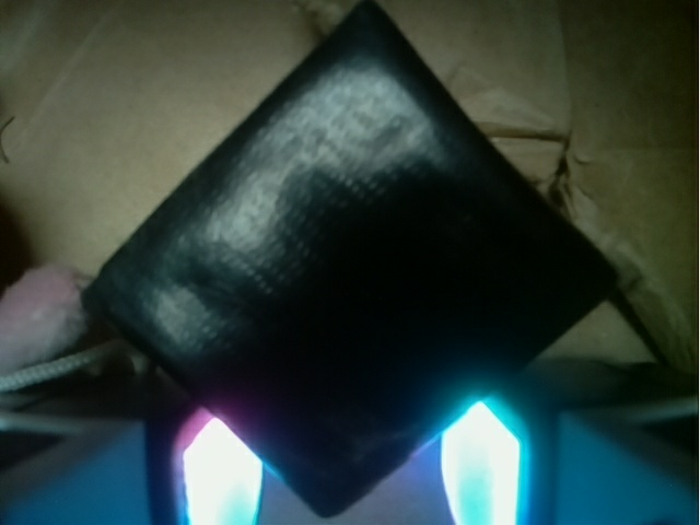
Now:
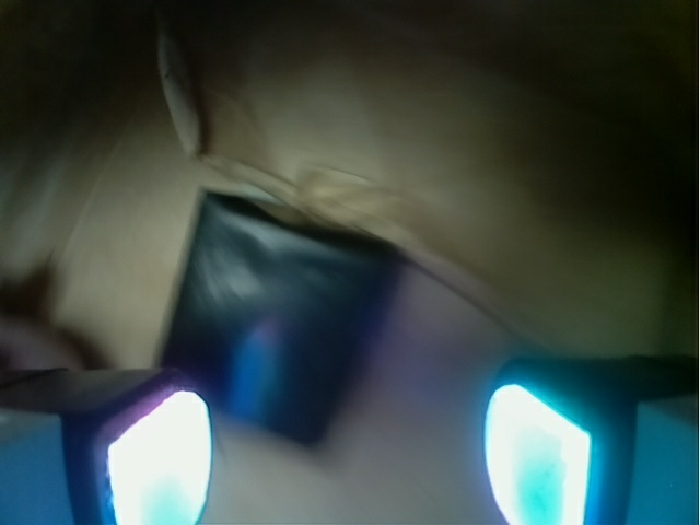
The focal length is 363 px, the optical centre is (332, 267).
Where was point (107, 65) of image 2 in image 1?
out of view
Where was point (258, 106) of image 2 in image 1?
out of view
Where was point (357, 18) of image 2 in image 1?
out of view
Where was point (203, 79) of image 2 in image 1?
out of view
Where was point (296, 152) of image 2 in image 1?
[435, 47]
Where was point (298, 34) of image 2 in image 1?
out of view
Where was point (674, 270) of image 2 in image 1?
out of view
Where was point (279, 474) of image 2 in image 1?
out of view
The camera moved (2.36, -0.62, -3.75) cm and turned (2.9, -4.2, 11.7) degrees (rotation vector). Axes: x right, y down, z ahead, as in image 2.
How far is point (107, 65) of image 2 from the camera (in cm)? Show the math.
Match in image 1: out of view, so can't triangulate
Depth ~ 10.1 cm
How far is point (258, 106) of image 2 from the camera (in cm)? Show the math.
Match in image 1: out of view, so can't triangulate
Depth ~ 9.8 cm
